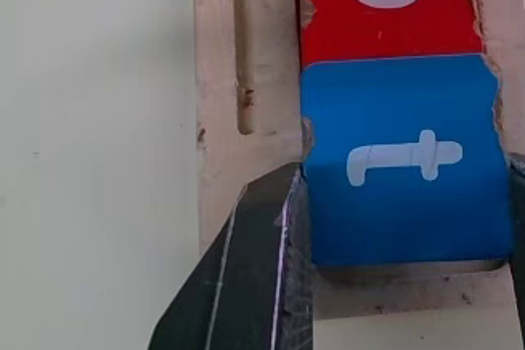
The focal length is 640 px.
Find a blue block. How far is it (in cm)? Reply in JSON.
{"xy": [423, 196], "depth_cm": 9.2}
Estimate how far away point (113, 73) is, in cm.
11.7
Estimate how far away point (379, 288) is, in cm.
10.3
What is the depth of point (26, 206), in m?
0.110
